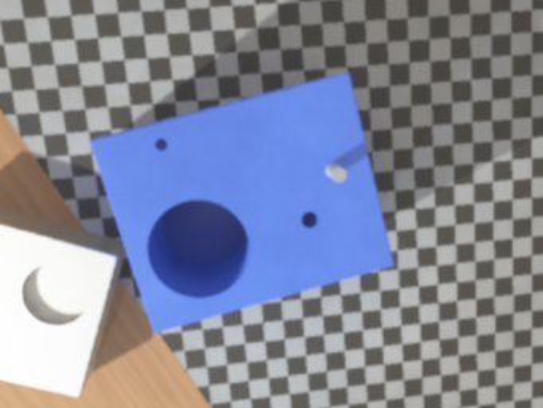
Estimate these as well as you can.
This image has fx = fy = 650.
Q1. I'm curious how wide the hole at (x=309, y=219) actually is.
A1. 0.6 cm

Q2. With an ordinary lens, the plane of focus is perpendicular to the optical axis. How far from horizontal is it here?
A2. 10°

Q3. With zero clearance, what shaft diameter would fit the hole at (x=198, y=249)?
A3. 3.6 cm

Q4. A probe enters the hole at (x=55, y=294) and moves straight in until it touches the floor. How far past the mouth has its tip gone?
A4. 0.5 cm

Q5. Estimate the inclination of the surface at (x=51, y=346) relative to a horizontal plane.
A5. 0°

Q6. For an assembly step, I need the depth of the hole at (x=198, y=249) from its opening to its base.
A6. 4.8 cm

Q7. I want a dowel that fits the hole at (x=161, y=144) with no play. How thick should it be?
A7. 0.4 cm

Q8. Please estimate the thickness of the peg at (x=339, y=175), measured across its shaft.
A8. 0.5 cm

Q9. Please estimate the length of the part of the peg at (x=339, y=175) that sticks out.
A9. 1.6 cm

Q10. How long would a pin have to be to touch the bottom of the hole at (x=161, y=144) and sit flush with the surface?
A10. 0.4 cm

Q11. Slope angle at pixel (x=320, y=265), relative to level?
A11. 0°

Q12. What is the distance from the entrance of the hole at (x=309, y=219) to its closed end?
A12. 1.0 cm

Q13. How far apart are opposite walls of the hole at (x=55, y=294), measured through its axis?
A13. 2.6 cm

